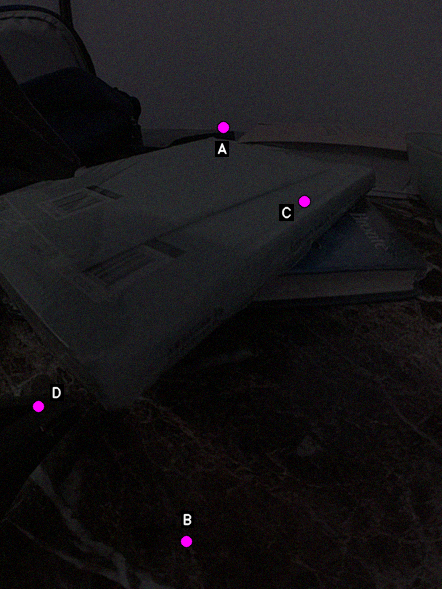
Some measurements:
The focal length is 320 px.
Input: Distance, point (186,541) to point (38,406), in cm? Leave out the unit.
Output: 6.2
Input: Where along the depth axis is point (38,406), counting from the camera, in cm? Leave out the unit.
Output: 8.6
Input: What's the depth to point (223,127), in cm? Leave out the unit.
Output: 57.9
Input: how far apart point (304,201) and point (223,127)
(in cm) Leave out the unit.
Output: 52.7
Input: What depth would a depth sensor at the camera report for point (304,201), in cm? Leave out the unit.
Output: 13.2
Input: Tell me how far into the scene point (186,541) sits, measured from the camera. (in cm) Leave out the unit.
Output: 6.7
